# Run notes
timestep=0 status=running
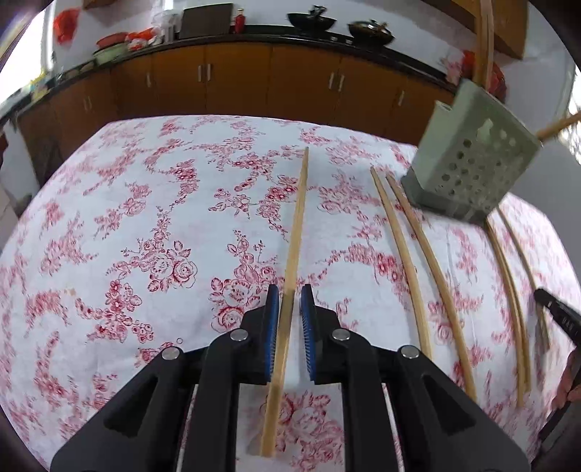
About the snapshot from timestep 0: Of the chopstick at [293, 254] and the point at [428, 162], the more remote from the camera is the point at [428, 162].
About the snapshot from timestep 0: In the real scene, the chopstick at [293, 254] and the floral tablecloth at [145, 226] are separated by one hundred eighteen millimetres, point to point.
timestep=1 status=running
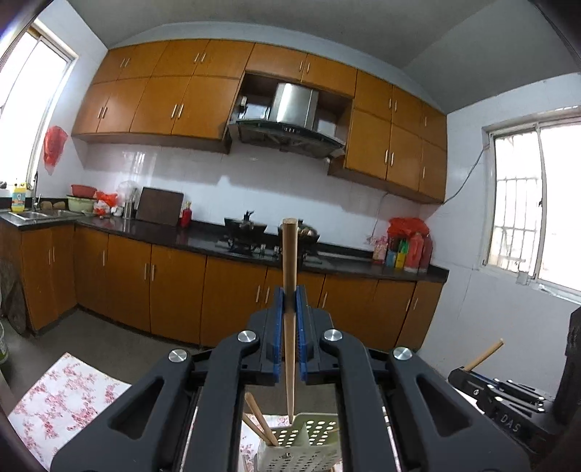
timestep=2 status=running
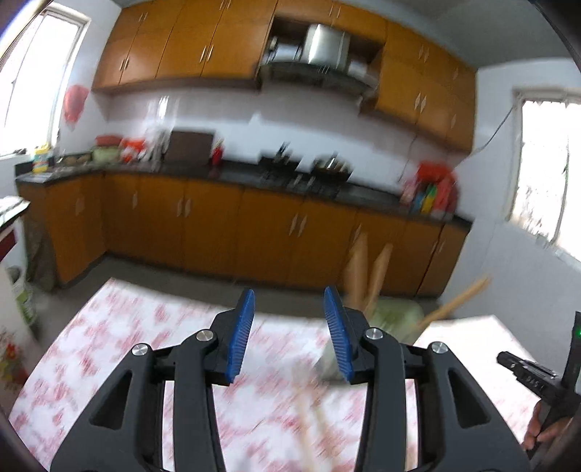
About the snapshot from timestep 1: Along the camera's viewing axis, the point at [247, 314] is one thousand three hundred eighty-three millimetres out.
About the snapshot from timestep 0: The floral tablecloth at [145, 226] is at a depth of one hundred fifty millimetres.
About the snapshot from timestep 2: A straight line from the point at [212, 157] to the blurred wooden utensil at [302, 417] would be one thousand nine hundred millimetres long.
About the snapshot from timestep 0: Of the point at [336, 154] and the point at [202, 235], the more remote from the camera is the point at [336, 154].
